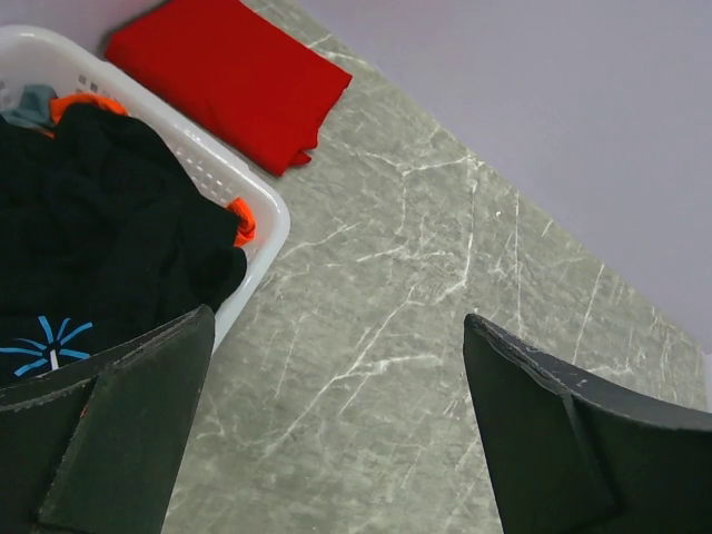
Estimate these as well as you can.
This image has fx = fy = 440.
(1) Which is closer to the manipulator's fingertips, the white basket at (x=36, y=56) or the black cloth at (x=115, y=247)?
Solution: That's the black cloth.
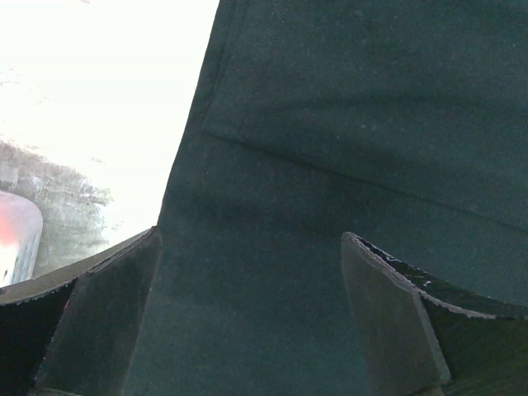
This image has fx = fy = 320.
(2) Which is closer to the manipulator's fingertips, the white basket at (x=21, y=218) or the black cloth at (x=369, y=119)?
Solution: That's the black cloth.
